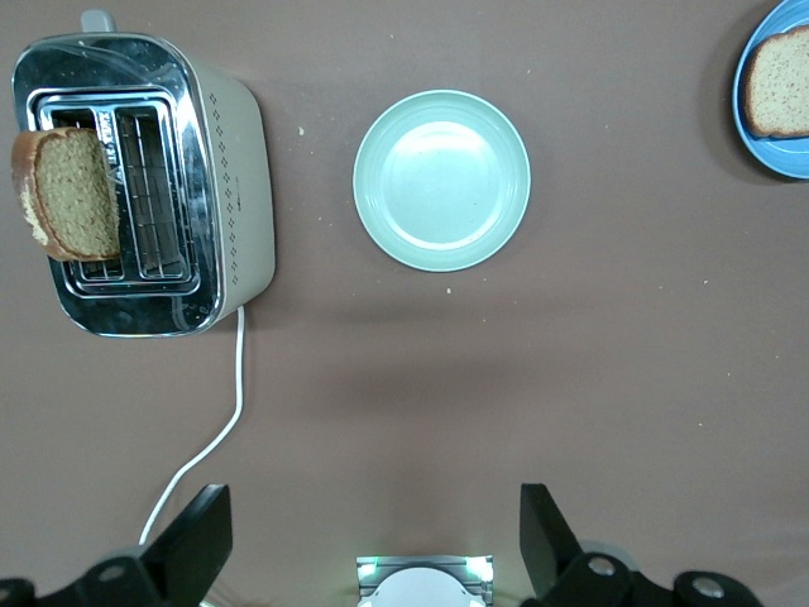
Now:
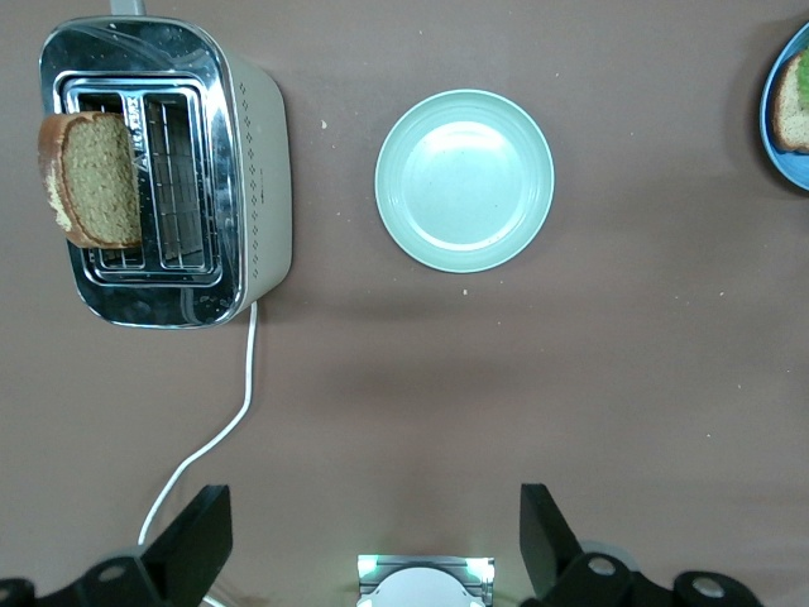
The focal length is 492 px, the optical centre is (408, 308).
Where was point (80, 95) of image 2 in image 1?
[53, 112]
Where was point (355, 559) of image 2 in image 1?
[354, 562]
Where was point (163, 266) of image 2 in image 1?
[143, 276]
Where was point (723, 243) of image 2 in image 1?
[704, 231]
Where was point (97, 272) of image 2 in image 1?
[79, 285]
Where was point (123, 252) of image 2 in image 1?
[104, 264]
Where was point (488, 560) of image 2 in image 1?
[486, 558]
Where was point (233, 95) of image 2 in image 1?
[202, 106]
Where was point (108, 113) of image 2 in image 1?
[82, 128]
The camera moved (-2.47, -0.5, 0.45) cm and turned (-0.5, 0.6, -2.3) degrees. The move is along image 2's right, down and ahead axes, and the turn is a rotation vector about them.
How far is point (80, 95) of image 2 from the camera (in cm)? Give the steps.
Match in image 1: (53, 112)
Lens distortion: small
With the camera's turn undone = (53, 112) rotated by (0.5, -0.6, 2.3) degrees = (52, 91)
Disparity in x = 52 − 80 = -28 px
Pixels from centre = 52 − 408 = -356 px
Depth = (focal length × move right − pixels from centre × move ahead) ÷ disparity = (492 × (-2.47) − (-356) × 0.45) ÷ (-28) = (-1215.24 − (-160.2)) ÷ (-28) = -1055.04 ÷ (-28) = 37.7 cm
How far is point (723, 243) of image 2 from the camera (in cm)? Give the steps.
Match in image 1: (704, 231)
Lens distortion: small
With the camera's turn undone = (704, 231) rotated by (0.5, -0.6, 2.3) degrees = (700, 239)
Disparity in x = 700 − 723 = -23 px
Pixels from centre = 700 − 408 = 292 px
Depth = (focal length × move right − pixels from centre × move ahead) ÷ disparity = (492 × (-2.47) − 292 × 0.45) ÷ (-23) = (-1215.24 − 131.4) ÷ (-23) = -1346.64 ÷ (-23) = 58.5 cm
